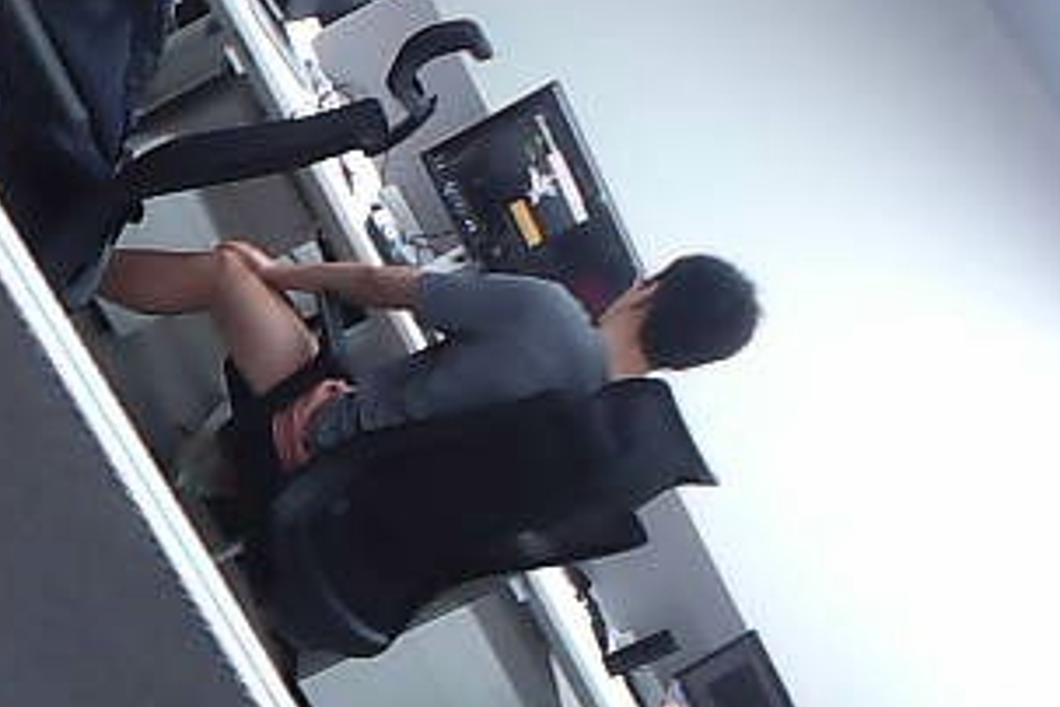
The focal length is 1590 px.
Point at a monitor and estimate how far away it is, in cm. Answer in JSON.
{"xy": [516, 173], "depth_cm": 358.5}
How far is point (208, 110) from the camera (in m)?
3.35
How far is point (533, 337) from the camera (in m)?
2.76
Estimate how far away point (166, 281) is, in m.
3.27
